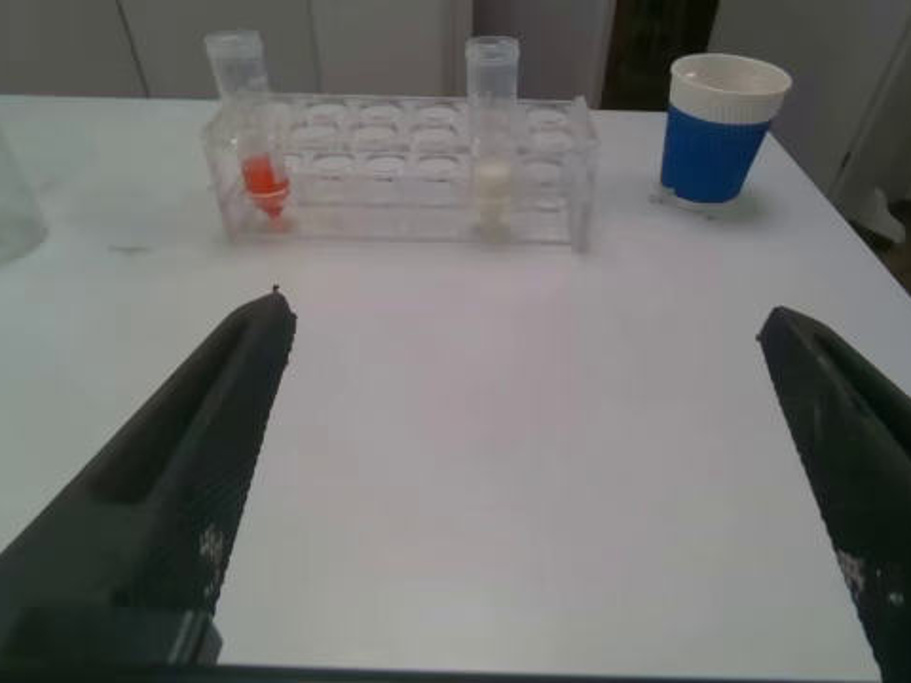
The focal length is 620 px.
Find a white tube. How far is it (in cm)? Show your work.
Location: (494, 141)
Opposite edges: (492, 36), (492, 236)
Size in the image = 236 - 36 = 200 px
True size ~ 11.9 cm
Distance = focal length * true size / size in the image = 620 * 11.9 / 200 = 36.9 cm
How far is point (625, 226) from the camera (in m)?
0.436
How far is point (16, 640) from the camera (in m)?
0.060
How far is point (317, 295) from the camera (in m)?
0.371
